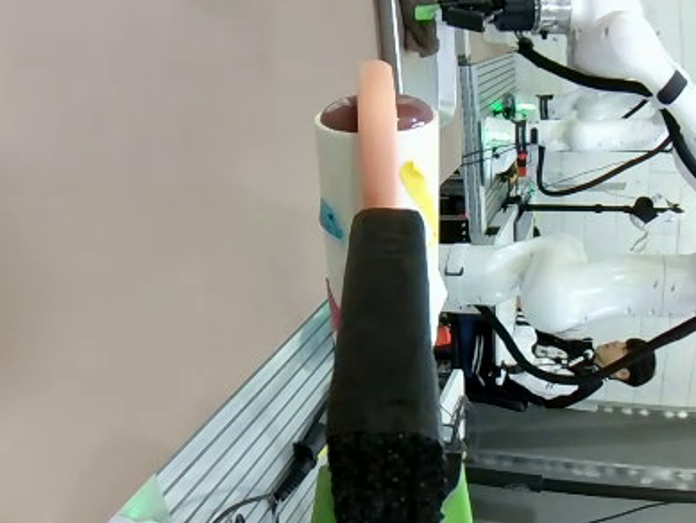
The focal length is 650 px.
<question>In this picture, how far from the camera is point (49, 49)? Reply in plain English.</question>
<answer>The camera is 34.1 centimetres from point (49, 49).</answer>
<question>Along the viewing direction, how far away is point (519, 108)? Reply in plain English.</question>
<answer>The camera is 260.2 centimetres from point (519, 108).</answer>
<question>camera to point (398, 457) distance pls
Reply in plain English.</question>
<answer>It's roughly 8.9 centimetres from the lens.</answer>
<question>Give me the range from the camera to point (507, 120). Reply in plain English.</question>
<answer>Approximately 222.3 centimetres.</answer>
<question>At what distance from the camera does point (299, 180) appear? Reply in plain English.</question>
<answer>Looks like 64.3 centimetres.</answer>
<question>What's the as-the-crow-flies distance from point (246, 97) to point (49, 49)? Reply in plain English.</question>
<answer>roughly 21.9 centimetres</answer>
<question>Say how much deeper point (305, 407) sits than point (246, 97). Reply in plain English.</question>
<answer>My estimate is 44.1 centimetres.</answer>
